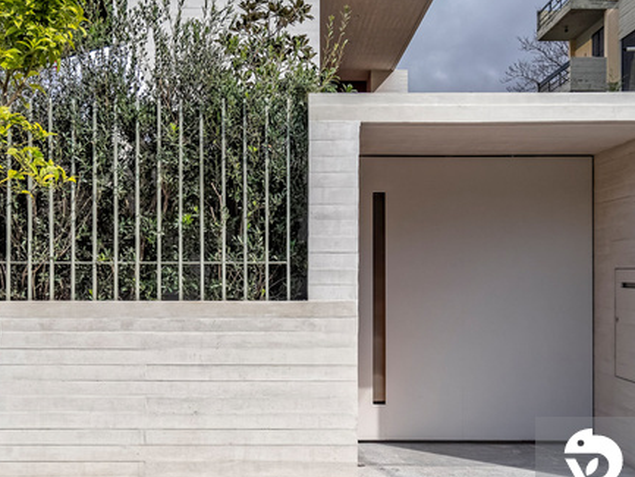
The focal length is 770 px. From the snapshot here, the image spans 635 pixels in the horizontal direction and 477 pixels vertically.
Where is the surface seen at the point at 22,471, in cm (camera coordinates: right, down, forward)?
(-232, 184, 596)

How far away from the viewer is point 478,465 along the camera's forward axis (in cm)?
705

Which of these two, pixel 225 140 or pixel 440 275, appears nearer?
pixel 225 140

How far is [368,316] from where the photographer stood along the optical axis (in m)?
8.07

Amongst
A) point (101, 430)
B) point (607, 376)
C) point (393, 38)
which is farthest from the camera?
point (393, 38)

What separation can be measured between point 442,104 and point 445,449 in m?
3.52

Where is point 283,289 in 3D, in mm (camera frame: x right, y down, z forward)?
(-281, 428, 6391)

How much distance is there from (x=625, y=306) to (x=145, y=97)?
473 cm

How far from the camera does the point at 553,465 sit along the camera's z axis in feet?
23.2

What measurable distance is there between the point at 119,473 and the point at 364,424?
2876 mm

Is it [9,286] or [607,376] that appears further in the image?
[607,376]

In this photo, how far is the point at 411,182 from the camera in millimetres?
8130

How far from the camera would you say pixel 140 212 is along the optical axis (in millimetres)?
6314

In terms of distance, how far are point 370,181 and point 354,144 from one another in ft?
6.28

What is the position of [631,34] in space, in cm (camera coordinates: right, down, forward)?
(899, -583, 2243)

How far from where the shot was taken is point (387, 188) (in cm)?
814

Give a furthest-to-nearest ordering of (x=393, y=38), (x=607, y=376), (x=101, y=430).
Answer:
1. (x=393, y=38)
2. (x=607, y=376)
3. (x=101, y=430)

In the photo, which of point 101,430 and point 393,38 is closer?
point 101,430

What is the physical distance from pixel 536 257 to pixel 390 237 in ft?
5.04

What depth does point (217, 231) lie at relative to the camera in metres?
6.31

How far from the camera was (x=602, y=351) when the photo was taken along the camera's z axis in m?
7.78

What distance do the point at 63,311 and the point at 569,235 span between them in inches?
202

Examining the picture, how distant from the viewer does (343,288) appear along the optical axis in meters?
6.17
